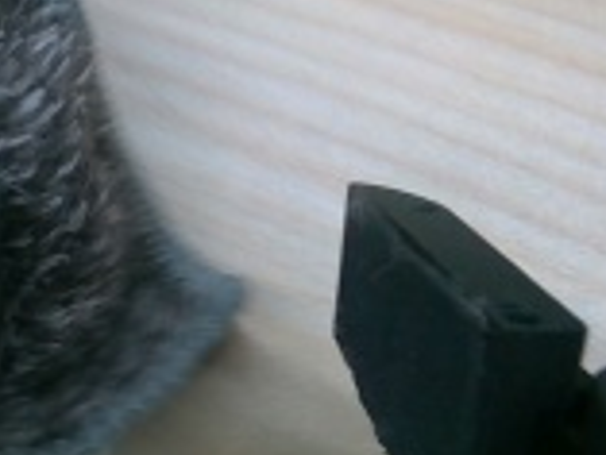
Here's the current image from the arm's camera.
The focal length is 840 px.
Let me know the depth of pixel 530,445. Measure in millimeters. about 79 millimeters
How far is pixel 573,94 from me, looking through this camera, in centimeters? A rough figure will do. about 15 centimeters
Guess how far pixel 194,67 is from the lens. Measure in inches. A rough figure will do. about 6 inches
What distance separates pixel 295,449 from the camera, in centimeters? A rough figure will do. about 13 centimeters
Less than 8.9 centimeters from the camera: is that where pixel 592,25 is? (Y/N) N
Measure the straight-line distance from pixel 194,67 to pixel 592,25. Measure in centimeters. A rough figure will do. about 7 centimeters
